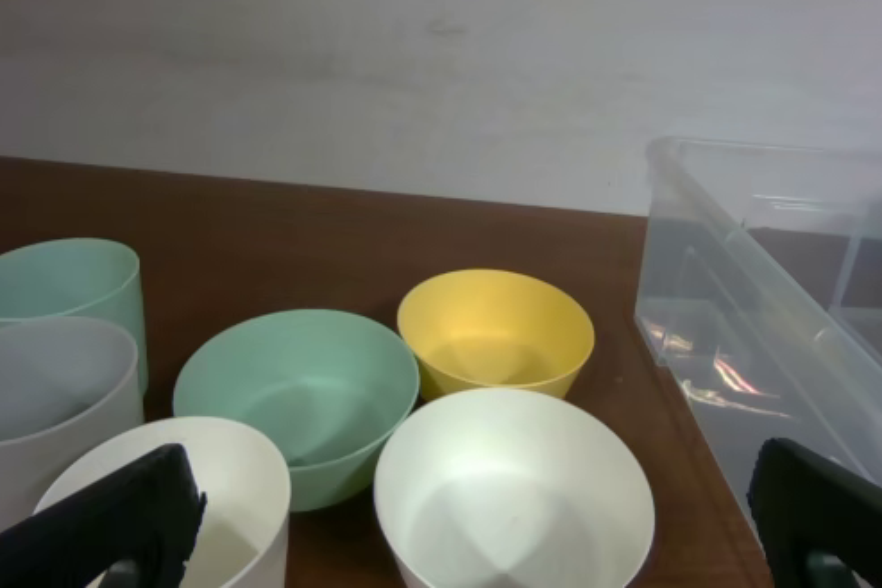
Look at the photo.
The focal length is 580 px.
For the teal bowl at column 306, row 374 to end up horizontally centred in the image, which way sideways does it need to move? Answer: Right.
Toward the teal bowl at column 306, row 374: must the white bowl at column 517, row 501 shift left or right in the frame? Answer: Left.
To line up with the green cup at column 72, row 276, should the gripper sidestep left or right? Answer: Left.
